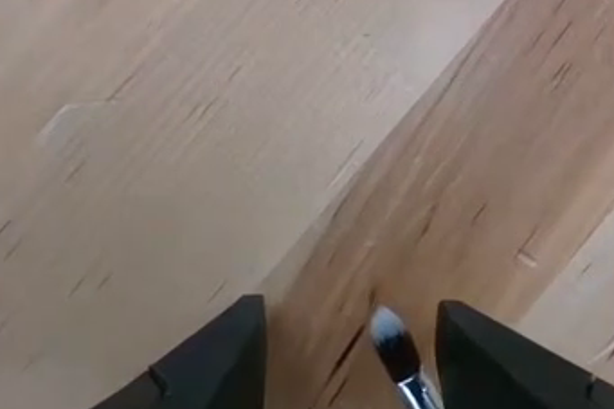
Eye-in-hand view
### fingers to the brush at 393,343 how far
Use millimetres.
About 20 millimetres

